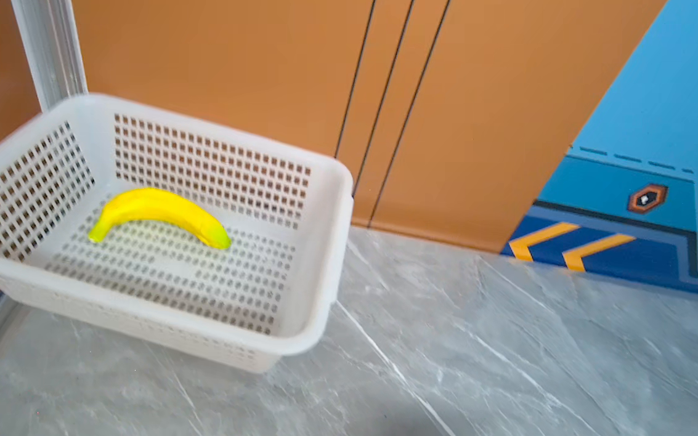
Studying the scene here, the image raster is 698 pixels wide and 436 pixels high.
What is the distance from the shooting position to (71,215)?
1.491ft

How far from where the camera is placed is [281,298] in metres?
0.456

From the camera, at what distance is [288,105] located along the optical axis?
1.696 ft

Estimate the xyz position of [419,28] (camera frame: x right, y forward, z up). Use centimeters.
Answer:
(6.9, 47.4, 18.2)

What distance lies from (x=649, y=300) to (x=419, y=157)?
385 millimetres

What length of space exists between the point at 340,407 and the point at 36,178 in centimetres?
38.9

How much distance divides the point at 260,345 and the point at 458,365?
0.258m

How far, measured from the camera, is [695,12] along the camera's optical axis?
48.2 cm

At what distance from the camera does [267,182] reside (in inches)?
19.97

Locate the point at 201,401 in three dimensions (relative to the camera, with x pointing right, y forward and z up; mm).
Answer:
(-137, 353, -158)

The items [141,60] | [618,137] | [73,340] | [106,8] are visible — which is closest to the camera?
[73,340]

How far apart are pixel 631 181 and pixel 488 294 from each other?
225mm

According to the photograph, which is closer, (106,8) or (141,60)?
(106,8)

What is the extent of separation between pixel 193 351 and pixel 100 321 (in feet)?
0.302

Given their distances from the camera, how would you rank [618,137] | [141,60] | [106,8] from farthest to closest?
[618,137] → [141,60] → [106,8]

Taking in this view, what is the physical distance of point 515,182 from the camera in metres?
0.590

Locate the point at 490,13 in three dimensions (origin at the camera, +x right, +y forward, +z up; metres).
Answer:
(0.138, 0.469, 0.189)

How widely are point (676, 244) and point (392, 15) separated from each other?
0.516 m

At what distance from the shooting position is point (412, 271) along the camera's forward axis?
555 millimetres

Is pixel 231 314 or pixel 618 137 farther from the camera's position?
pixel 618 137

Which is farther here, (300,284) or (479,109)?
(479,109)

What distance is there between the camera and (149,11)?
0.449 meters

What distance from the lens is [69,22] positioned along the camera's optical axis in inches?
17.54
